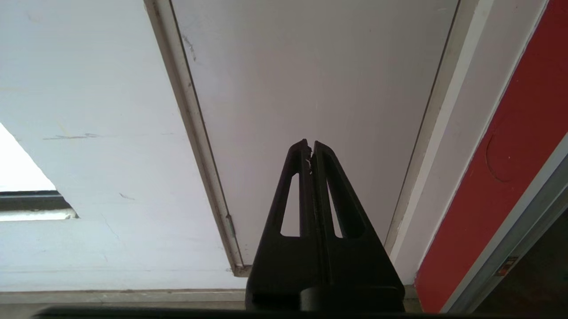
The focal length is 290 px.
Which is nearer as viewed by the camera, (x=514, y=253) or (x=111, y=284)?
(x=514, y=253)

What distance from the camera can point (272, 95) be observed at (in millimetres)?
606

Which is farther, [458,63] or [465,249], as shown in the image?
[465,249]

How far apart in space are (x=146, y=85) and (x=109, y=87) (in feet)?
0.25

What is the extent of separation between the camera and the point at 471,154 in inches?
25.76

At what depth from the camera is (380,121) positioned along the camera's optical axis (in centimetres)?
64.4

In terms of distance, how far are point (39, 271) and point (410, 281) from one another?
4.446 ft

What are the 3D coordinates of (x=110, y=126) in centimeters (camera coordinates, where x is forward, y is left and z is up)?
(62.4, 37.9, 7.6)

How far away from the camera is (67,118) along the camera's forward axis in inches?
24.16

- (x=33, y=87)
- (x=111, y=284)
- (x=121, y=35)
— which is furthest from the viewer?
(x=111, y=284)

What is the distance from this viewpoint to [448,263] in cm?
77.7

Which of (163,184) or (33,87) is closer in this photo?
(33,87)

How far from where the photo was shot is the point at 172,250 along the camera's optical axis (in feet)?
3.05

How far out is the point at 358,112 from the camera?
0.63 meters

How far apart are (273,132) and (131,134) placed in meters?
0.32

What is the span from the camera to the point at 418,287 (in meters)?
0.98

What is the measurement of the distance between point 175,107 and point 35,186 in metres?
0.61

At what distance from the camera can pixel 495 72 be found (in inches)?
21.03

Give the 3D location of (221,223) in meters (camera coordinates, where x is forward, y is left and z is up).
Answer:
(0.868, 0.190, -0.189)

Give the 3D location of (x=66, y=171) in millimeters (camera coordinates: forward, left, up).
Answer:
(712, 544, -26)

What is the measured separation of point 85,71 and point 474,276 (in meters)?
0.94

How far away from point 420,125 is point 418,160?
0.337ft

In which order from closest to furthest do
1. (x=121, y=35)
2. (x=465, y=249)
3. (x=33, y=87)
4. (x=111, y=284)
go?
(x=121, y=35) → (x=33, y=87) → (x=465, y=249) → (x=111, y=284)
